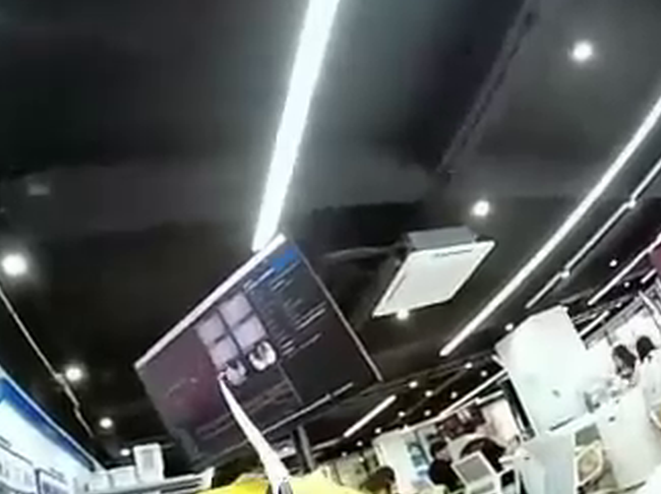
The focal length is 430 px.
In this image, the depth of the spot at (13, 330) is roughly 2.59 m.
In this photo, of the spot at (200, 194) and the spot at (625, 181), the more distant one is the spot at (625, 181).
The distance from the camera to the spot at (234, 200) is 2.63 m.
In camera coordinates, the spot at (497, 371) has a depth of 5.10 m.
